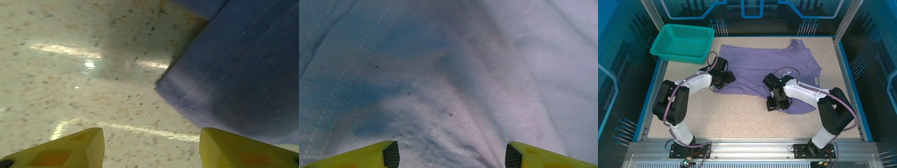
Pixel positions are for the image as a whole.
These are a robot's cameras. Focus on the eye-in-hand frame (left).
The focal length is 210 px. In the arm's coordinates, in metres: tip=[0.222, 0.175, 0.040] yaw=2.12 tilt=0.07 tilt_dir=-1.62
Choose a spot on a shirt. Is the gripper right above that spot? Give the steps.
Shirt: pixel (244, 63)
Spot straight below the gripper: (154, 99)
Gap right in the picture ≈ 0.043 m
Gap up in the picture ≈ 0.028 m
Picture right, in the arm's axes = (cos(yaw), sin(yaw)) = (cos(2.12), sin(2.12)) = (-0.522, 0.853)
Picture up, in the arm's axes = (-sin(yaw), cos(yaw)) = (-0.853, -0.522)
Move = gap right · picture right + gap up · picture up = 0.043 · (-0.522, 0.853) + 0.028 · (-0.853, -0.522) = (-0.046, 0.022) m
New position = tip + move = (0.222, 0.175) + (-0.046, 0.022) = (0.176, 0.197) m
Distance to move = √((-0.046)² + 0.022²) = 0.051 m
Lined up (within 0.02 m)? 0.051 ≥ 0.02, so no
